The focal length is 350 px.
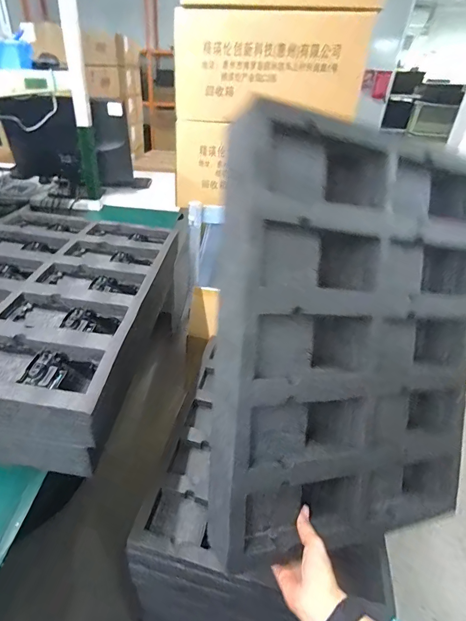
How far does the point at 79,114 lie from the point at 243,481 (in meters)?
1.25

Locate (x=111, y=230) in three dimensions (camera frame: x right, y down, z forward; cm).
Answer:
(-30.7, -20.2, 86.3)

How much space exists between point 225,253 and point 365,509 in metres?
0.44

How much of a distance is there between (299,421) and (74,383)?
1.090 feet

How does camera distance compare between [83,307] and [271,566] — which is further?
[83,307]

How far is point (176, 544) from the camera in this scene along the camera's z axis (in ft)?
1.94

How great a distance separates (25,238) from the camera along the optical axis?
763mm

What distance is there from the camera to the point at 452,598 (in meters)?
1.01

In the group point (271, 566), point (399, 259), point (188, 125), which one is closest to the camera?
point (271, 566)

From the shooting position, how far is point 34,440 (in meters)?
0.45

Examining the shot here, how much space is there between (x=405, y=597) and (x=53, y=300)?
1.29 metres

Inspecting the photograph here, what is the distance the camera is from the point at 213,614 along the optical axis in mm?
668

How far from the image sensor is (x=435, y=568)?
1.06m

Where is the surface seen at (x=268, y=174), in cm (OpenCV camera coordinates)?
(4.1, -16.5, 43.0)

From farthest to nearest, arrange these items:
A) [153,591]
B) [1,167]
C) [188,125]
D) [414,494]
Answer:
[1,167] > [188,125] > [153,591] > [414,494]

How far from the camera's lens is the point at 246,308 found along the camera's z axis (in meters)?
0.43

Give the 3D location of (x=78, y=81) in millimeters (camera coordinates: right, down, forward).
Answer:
(-507, -745, 1111)

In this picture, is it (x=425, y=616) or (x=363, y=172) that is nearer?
(x=363, y=172)

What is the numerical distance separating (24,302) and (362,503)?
63.2 centimetres

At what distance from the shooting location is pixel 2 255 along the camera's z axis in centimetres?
68.5

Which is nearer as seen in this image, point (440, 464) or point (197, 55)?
point (440, 464)

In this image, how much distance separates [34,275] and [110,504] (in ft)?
2.76

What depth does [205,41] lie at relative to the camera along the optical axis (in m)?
0.95
